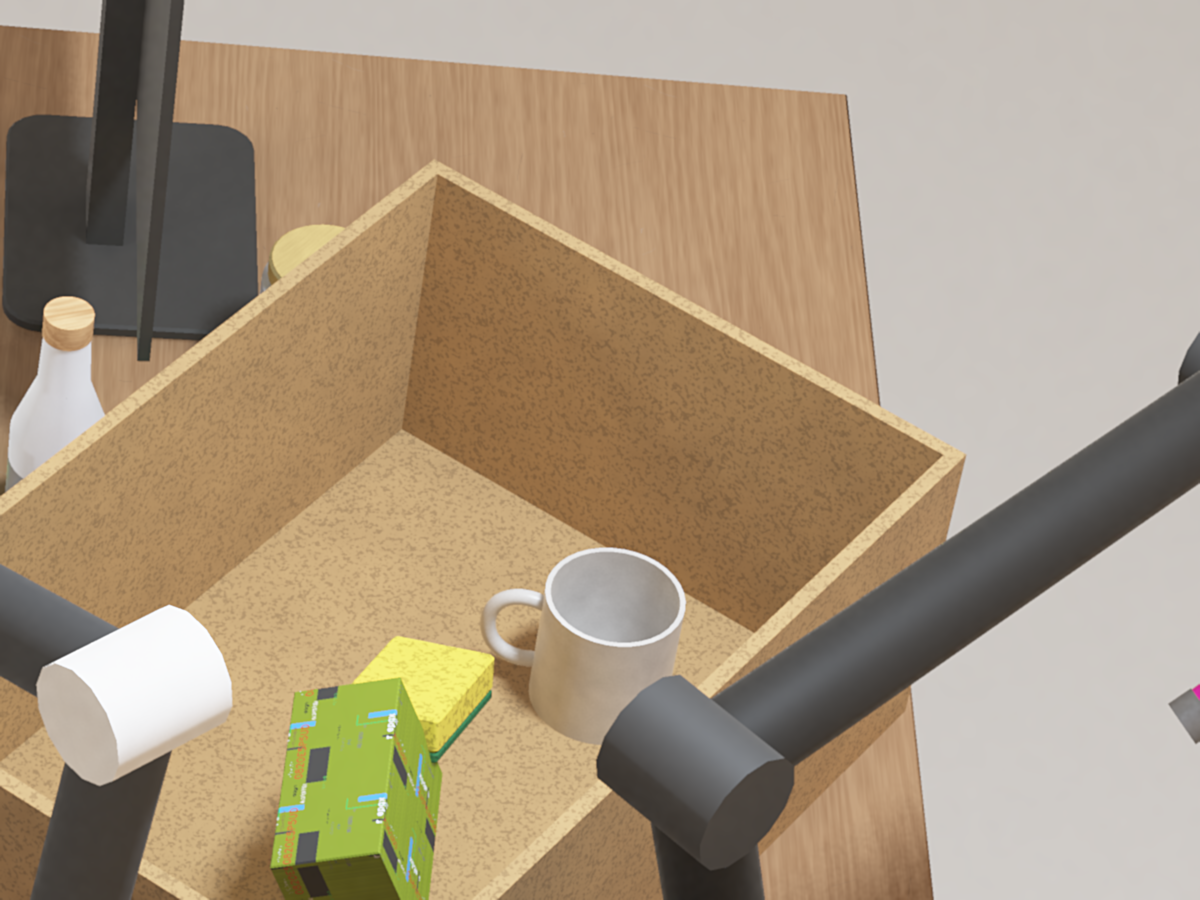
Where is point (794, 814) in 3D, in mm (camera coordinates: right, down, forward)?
(119, 223, 3214)

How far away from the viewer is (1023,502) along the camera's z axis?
2821mm

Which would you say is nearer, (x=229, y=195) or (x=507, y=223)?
(x=507, y=223)

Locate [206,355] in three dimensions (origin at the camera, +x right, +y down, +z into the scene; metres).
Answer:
(-0.235, -0.056, 3.137)

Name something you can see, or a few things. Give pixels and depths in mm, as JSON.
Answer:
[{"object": "monitor", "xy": [96, 203], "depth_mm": 3496}]

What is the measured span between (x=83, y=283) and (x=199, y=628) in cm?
115.3

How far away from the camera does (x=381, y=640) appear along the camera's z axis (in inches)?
129.38

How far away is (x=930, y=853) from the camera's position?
4530 millimetres

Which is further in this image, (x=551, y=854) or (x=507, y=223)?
(x=507, y=223)

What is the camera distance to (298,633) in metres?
3.281

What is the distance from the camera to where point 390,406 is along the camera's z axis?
340.2 cm

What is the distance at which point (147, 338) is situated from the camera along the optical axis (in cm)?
326.9

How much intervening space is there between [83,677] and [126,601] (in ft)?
2.878

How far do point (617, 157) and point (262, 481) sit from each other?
1.641 ft

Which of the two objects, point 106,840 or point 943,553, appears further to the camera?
point 943,553

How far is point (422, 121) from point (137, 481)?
613 millimetres

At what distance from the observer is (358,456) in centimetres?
339.7

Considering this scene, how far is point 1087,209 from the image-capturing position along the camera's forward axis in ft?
17.116
